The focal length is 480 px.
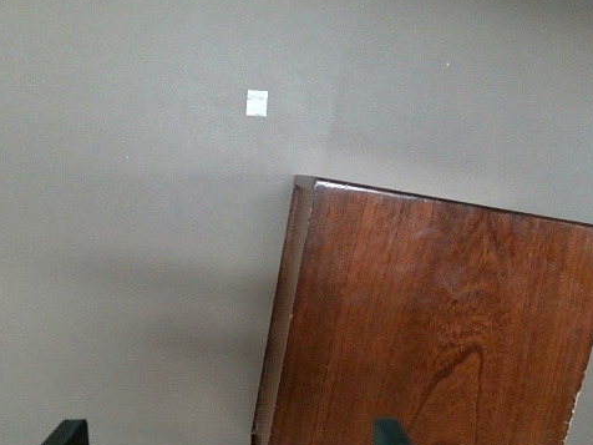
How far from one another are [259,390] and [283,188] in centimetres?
25.7

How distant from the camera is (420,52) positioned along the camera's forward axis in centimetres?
58.7

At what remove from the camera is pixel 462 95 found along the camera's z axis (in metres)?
0.597

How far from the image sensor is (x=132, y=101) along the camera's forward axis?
56.2 cm

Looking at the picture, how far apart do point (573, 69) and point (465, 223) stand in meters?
0.341

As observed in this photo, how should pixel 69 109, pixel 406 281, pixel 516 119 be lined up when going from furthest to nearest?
pixel 516 119, pixel 69 109, pixel 406 281

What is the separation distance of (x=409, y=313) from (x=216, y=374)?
310 mm

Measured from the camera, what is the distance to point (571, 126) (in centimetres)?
61.3

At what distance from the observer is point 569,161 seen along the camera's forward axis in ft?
2.028

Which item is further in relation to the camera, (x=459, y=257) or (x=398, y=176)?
(x=398, y=176)

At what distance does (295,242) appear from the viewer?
453 millimetres

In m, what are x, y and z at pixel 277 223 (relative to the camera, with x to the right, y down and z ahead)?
(-0.025, 0.002, 0.593)

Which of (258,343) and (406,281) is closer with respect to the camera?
(406,281)

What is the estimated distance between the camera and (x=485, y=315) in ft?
1.325

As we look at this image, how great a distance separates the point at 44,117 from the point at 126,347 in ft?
0.971

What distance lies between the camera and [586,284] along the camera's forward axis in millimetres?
410

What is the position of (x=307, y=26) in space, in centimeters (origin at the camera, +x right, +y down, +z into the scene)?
(1.1, -22.6, 57.2)

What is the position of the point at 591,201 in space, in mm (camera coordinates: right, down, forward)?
(365, -25, 626)

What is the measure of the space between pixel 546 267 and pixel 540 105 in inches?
11.15

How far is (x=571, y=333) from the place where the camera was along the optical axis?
41.3 centimetres

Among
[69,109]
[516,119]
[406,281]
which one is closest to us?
[406,281]

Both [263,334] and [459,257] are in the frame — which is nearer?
[459,257]

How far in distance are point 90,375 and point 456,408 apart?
1.445 ft
